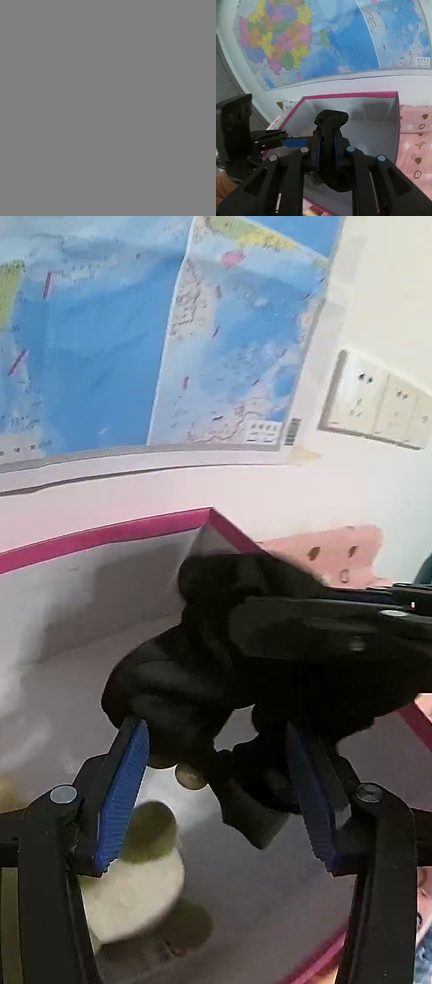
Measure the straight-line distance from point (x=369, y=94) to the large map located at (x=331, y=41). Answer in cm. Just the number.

15

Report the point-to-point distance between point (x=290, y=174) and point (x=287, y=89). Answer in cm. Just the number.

47

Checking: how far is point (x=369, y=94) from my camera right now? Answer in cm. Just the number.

21

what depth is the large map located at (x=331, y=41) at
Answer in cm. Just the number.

20

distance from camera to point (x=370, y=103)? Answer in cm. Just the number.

23

